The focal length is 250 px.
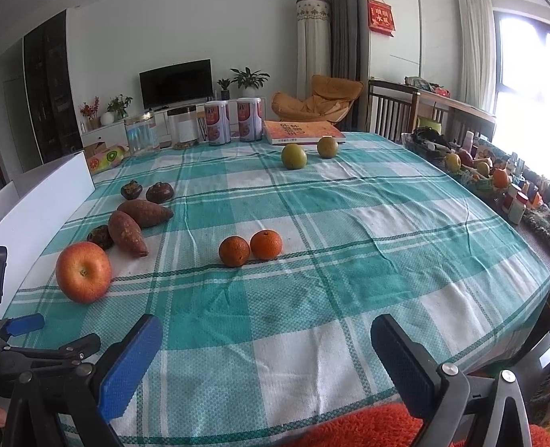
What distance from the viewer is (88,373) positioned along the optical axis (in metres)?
0.054

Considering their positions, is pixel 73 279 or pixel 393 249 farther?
pixel 393 249

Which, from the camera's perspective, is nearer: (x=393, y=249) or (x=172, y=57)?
(x=393, y=249)

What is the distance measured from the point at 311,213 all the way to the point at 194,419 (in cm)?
28.9

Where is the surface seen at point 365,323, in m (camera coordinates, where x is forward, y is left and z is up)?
(0.197, -0.081, -0.087)

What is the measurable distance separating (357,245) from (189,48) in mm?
3053

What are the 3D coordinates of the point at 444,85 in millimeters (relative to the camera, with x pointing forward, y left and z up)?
(2187, -2114, 1766)

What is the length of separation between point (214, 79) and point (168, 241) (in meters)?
2.887

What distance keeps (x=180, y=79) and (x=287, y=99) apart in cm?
138.2

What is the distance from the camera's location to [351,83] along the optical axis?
80.24 inches

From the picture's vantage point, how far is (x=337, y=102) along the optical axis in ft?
6.425

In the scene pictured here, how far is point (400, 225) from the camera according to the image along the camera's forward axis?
1.054 feet

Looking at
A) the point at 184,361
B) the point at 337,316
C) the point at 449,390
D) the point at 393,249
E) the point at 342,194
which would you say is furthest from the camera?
the point at 342,194

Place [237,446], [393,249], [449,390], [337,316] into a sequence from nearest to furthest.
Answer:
1. [449,390]
2. [237,446]
3. [337,316]
4. [393,249]

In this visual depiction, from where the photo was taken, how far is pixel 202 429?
4.78 inches

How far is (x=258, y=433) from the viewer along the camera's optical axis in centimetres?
12.2

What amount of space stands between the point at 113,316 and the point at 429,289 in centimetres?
33.2

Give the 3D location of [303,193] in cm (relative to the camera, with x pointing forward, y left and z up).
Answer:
(39.6, -4.5, 4.8)

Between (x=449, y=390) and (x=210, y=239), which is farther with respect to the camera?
(x=210, y=239)

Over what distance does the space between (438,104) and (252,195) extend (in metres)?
2.991

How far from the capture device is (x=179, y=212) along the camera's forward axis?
0.351 metres

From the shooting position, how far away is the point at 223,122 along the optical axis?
608 mm

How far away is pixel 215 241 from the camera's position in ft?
0.960
